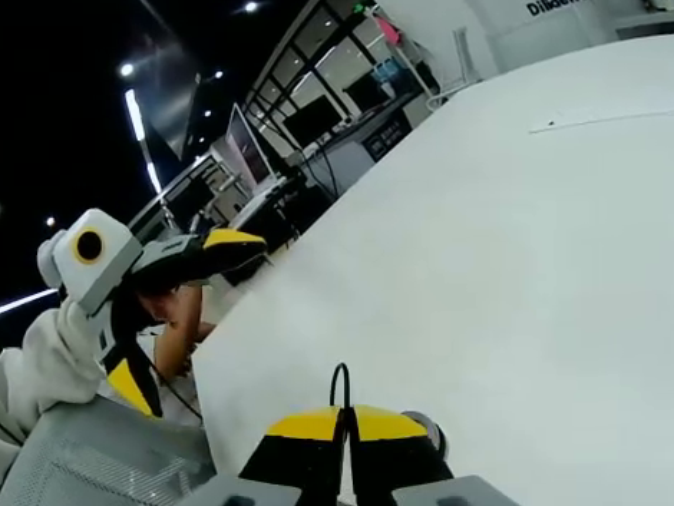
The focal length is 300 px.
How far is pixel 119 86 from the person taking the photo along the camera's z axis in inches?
85.35

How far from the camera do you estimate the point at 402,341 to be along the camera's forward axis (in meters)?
0.227

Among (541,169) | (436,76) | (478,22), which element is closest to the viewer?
(541,169)

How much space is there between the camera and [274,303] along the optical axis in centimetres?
46.2

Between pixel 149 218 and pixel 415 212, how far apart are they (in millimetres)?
5540

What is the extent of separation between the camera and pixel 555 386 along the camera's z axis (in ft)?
0.386

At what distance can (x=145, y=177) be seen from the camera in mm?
4223

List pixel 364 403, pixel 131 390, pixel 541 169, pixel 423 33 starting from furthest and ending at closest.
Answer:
1. pixel 423 33
2. pixel 541 169
3. pixel 364 403
4. pixel 131 390

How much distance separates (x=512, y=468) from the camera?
3.94 inches

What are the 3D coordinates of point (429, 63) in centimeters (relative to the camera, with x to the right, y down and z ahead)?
(75.1, -155.7, 206.1)

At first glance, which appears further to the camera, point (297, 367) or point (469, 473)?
point (297, 367)

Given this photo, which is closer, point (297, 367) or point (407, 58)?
point (297, 367)

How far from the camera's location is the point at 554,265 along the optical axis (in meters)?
0.177

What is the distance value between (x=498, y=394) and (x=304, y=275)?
36.0 centimetres

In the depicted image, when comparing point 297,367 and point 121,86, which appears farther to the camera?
point 121,86

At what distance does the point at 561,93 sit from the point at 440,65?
80.42 inches

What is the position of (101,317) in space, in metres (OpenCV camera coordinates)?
(-0.182, 0.048, 0.179)

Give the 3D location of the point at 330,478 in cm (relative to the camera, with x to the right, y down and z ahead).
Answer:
(-0.2, 5.4, 5.8)

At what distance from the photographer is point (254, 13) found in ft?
8.844

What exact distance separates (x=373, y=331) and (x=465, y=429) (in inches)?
5.23

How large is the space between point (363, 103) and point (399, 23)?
4.218 feet

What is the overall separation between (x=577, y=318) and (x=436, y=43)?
2.443 meters

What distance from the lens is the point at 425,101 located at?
7.278 ft
